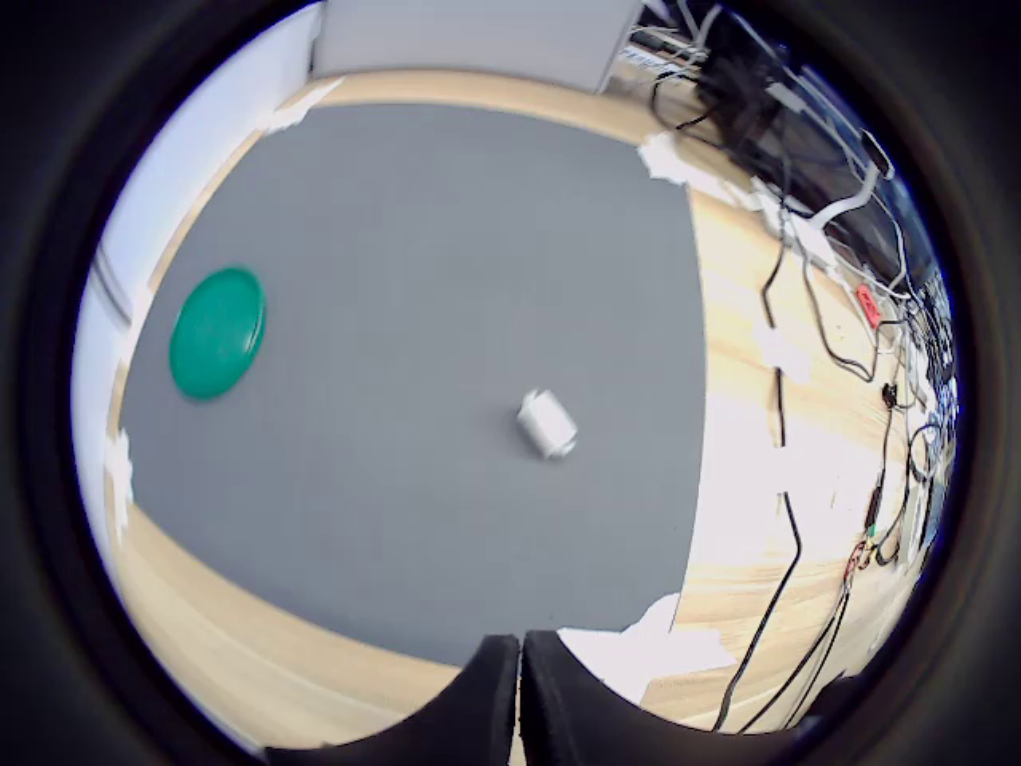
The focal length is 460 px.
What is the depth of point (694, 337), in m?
0.248
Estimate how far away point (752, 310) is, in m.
0.267
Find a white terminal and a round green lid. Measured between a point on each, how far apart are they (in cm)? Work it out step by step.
White terminal: pixel (544, 418), depth ≈ 19.6 cm
Round green lid: pixel (217, 331), depth ≈ 19.8 cm
Difference across the image ≈ 19.2 cm
Depth difference = 19.8 - 19.6 = 0.2 cm
Straight-line distance = sqrt(difference across the image^2 + depth difference^2) = sqrt(19.2^2 + 0.2^2) = 19.2 cm
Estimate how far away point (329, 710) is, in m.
0.148
